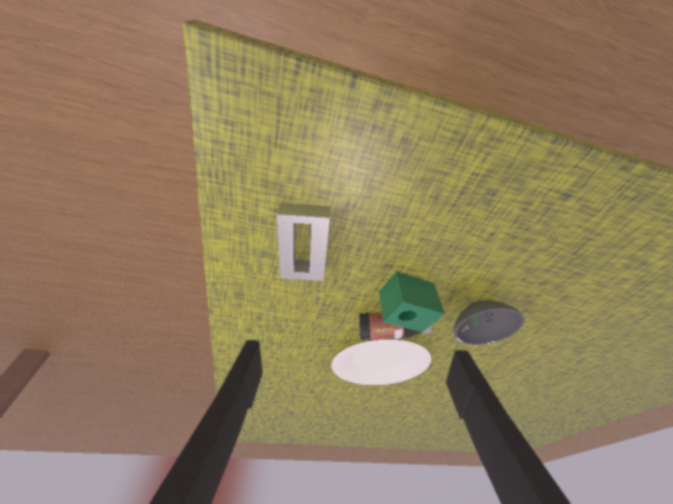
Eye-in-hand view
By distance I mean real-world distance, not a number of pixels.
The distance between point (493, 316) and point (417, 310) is 7.2 inches.
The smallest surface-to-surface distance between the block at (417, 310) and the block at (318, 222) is 3.8 inches.
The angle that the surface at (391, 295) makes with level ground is 90°.
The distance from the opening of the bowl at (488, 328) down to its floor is 1.4 inches.
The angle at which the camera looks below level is 47°.
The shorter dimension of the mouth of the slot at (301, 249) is 0.8 inches.
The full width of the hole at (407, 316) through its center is 1.0 inches.
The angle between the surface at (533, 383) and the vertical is 90°.
